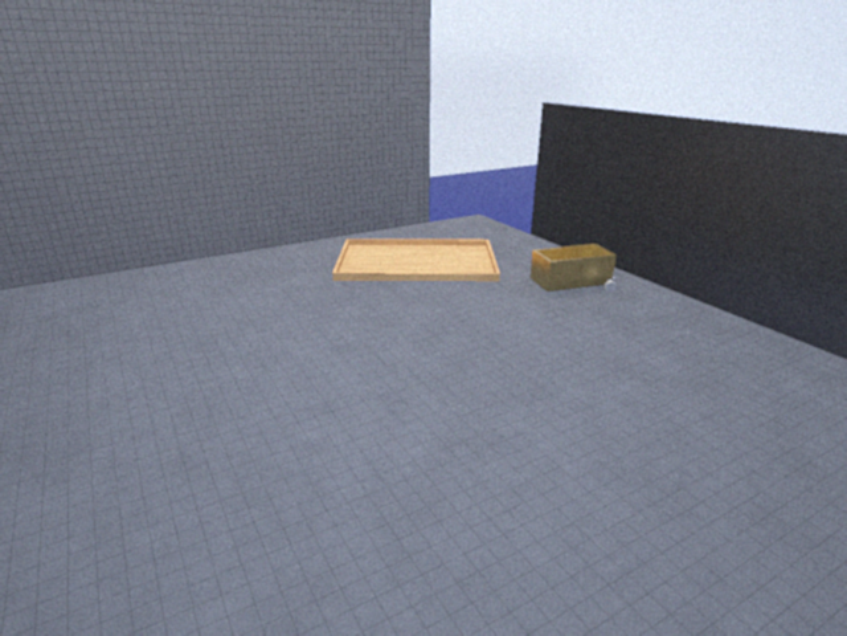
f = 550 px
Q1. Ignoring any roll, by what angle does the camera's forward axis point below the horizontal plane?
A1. 26 degrees

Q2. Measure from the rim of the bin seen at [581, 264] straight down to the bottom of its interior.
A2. 5.1 cm

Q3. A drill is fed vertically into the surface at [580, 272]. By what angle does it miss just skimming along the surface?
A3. 0 degrees

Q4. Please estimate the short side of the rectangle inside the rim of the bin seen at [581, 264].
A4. 5.7 cm

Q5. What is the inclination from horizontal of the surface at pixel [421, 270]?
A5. 5 degrees

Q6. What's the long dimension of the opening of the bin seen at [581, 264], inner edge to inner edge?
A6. 12.0 cm

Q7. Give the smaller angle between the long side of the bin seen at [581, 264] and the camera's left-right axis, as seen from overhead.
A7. 16 degrees

